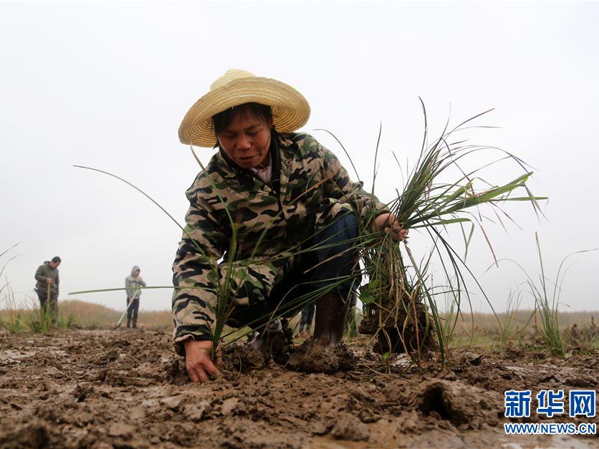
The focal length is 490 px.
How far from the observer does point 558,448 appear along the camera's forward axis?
1.36 metres

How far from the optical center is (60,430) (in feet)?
4.14

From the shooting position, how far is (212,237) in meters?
2.34

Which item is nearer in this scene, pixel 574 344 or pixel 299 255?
pixel 299 255

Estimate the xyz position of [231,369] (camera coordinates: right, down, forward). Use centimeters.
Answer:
(-29, 62, 207)

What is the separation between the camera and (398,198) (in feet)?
7.24

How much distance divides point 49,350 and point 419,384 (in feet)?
8.85

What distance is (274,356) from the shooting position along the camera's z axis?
2409 mm

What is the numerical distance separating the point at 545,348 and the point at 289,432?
2.59 m

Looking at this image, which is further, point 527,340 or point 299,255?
point 527,340

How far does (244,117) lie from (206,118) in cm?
20

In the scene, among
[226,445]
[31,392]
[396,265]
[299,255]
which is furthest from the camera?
[299,255]

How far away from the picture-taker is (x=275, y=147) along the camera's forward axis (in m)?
2.44

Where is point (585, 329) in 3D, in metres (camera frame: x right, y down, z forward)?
(2.67, 0.98, 4.55)

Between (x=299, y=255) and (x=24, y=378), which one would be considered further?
(x=299, y=255)

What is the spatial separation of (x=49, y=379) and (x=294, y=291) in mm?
1216

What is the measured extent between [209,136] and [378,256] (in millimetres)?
1136

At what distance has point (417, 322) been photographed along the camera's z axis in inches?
80.4

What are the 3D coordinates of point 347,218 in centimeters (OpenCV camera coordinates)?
(23, -3, 236)

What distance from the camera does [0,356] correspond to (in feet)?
9.99

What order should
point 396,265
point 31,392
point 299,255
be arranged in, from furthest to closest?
point 299,255
point 396,265
point 31,392

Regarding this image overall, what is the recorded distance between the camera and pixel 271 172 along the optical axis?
2440 millimetres

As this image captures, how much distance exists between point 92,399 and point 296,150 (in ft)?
4.86
